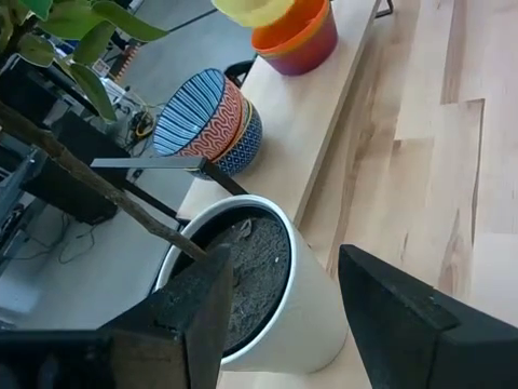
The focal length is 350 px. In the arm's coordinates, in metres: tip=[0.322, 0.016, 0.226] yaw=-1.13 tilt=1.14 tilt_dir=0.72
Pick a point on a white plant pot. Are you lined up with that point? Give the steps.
White plant pot: at (251, 269)
Spot straight below the gripper: below the image
Gap right in the image ≈ -0.087 m
Gap up in the image ≈ 0.079 m
Image right, in the arm's axes = (cos(yaw), sin(yaw)) = (cos(-1.13), sin(-1.13)) = (0.427, -0.904)
Image up, in the arm's axes = (-sin(yaw), cos(yaw)) = (0.904, 0.427)
Move = gap right · image right + gap up · image up = -0.087 · (0.427, -0.904) + 0.079 · (0.904, 0.427) = (0.034, 0.112) m
New position = tip + move = (0.322, 0.016) + (0.034, 0.112) = (0.356, 0.128) m
Length of the move = √(0.034² + 0.112²) = 0.117 m
Lined up (within 0.02 m)? 0.117 ≥ 0.02, so no
